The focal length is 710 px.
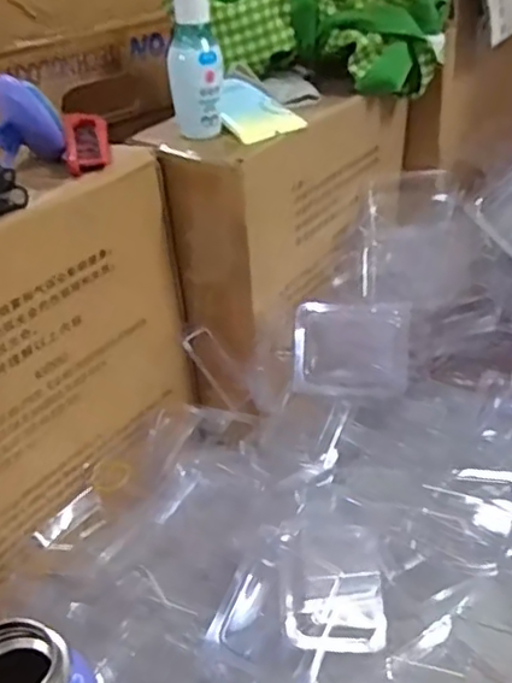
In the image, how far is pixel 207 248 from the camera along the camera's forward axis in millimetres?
584

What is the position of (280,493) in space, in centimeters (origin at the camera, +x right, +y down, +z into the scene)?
(2.0, 12.7, 56.9)

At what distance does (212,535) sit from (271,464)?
89mm

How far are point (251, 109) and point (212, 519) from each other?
1.063ft

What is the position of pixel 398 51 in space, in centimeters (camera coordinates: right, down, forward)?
(12.0, -23.5, 64.5)

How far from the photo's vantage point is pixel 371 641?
46.2 centimetres

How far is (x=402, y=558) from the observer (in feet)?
1.751

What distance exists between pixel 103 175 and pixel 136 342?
0.425 ft

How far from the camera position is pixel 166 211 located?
580mm

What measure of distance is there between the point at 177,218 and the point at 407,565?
1.072ft

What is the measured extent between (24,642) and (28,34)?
1.827ft

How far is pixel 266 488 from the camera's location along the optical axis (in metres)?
0.569

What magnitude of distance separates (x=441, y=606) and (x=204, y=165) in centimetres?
36.7

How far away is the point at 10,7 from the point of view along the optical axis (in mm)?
676

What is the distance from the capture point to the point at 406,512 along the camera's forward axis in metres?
0.576

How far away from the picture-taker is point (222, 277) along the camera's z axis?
0.587 meters

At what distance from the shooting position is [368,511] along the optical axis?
0.574 metres

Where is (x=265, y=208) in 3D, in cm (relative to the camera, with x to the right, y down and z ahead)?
(0.8, -9.5, 56.7)
